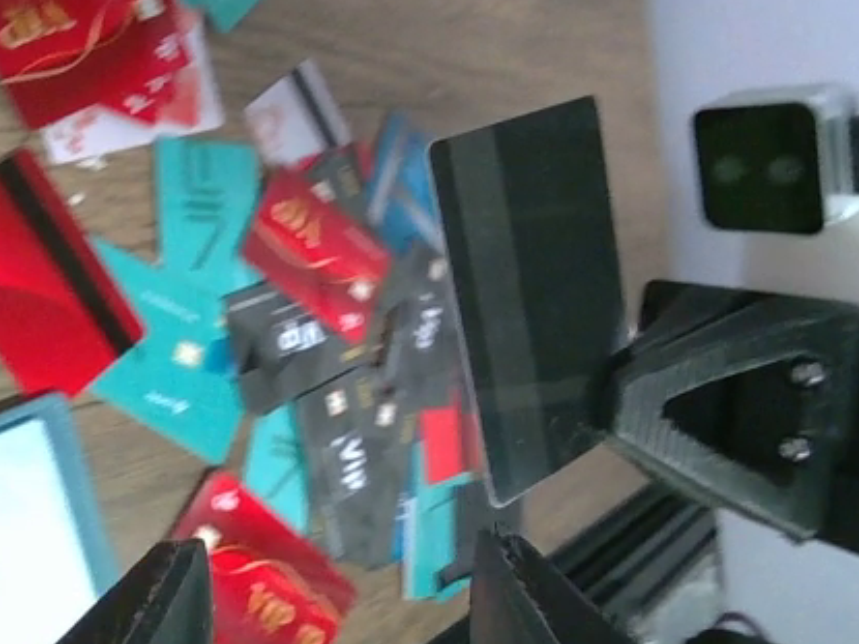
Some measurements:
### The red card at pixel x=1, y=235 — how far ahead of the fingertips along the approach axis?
0.196 meters

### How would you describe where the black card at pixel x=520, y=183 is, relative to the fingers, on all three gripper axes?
Right: 0.039 meters / up: 0.018 meters / forward: 0.097 meters

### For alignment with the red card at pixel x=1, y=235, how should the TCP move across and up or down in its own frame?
Left: 0.120 meters / down: 0.032 meters

